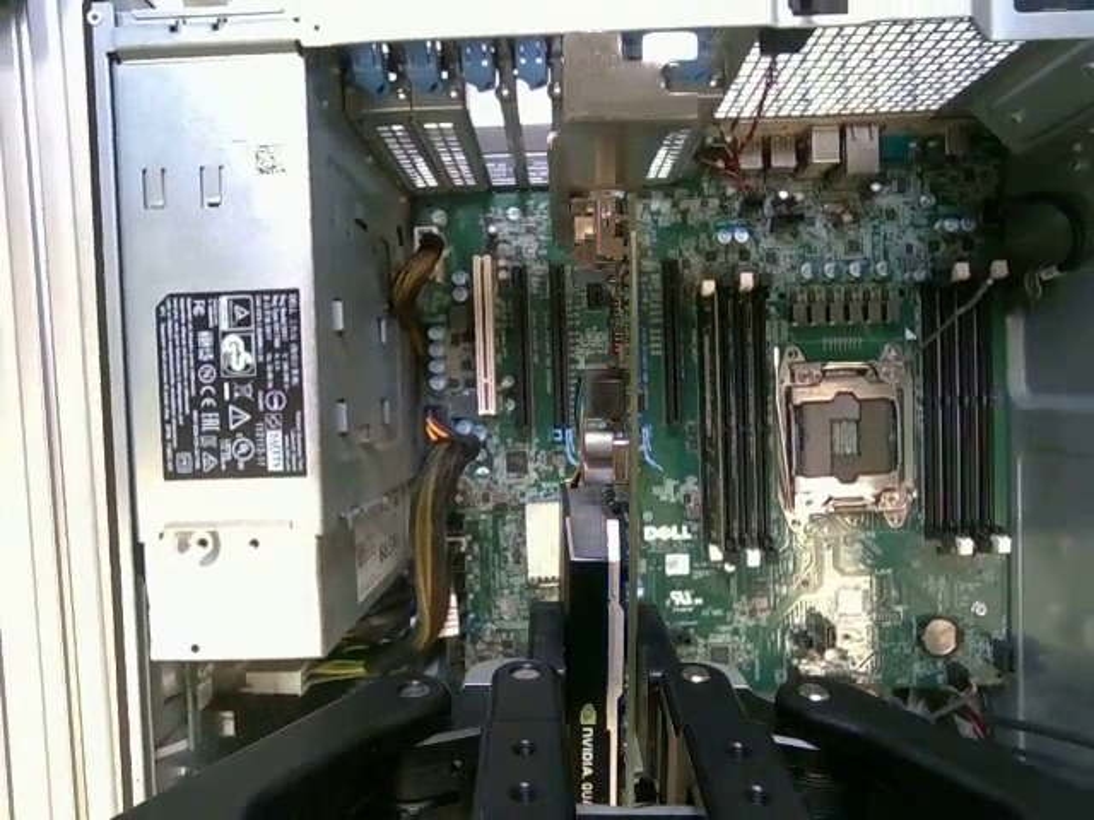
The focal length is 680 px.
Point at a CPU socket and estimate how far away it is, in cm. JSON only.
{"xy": [845, 410], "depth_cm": 37.0}
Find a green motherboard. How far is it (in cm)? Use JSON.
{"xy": [841, 593], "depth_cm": 37.7}
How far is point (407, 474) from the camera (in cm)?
35.9
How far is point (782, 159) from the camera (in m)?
0.353
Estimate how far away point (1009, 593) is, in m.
0.373
